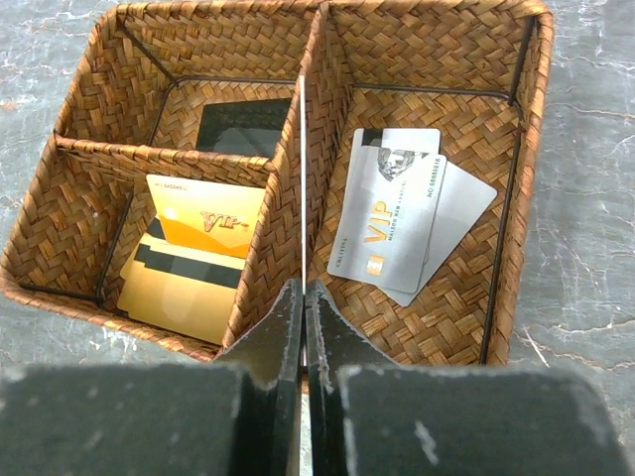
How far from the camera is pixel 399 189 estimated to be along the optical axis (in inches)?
10.21

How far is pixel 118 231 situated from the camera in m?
0.309

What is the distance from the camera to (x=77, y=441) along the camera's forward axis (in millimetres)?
30

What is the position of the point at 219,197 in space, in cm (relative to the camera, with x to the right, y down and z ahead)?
(-5.7, -2.4, 25.0)

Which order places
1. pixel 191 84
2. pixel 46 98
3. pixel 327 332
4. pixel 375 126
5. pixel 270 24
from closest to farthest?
pixel 327 332
pixel 270 24
pixel 375 126
pixel 191 84
pixel 46 98

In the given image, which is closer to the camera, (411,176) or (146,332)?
(146,332)

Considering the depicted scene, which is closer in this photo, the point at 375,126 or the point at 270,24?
the point at 270,24

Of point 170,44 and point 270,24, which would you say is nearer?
point 270,24

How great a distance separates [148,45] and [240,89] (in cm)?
7.0

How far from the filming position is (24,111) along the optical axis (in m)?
0.386

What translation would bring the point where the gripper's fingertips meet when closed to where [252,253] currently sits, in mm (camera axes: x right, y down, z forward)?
(-25, -10, 44)

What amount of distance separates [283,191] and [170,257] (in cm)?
12.3

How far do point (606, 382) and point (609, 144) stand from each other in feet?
0.417

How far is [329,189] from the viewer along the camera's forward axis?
271mm

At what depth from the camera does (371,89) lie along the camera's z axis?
284mm

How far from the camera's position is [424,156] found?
0.261 m

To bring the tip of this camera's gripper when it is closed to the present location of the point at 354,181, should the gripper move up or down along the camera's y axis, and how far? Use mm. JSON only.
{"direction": "up", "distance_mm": 52}

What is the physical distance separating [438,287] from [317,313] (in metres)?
0.148

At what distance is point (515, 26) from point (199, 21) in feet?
0.584

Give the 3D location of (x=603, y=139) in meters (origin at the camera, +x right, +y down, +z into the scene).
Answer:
(0.159, -0.055, 0.240)

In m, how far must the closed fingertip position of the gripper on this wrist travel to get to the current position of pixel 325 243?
0.116

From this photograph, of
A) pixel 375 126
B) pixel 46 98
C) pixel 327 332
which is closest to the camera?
pixel 327 332

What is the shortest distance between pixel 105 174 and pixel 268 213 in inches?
5.89

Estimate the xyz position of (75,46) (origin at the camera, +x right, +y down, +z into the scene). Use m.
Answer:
(-0.224, -0.178, 0.391)

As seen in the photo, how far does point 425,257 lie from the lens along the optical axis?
24.5 centimetres

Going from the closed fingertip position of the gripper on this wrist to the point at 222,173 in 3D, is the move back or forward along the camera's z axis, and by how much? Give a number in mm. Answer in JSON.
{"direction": "forward", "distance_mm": 81}

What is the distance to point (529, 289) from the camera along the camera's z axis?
0.750 ft
